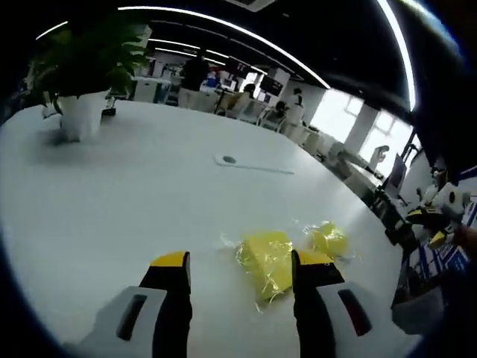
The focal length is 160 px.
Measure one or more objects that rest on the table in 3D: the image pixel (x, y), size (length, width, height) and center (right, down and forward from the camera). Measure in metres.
- yellow plastic-wrapped package: [266, 256]; [0.087, 0.075, 0.040]; [0.039, 0.119, 0.187] m

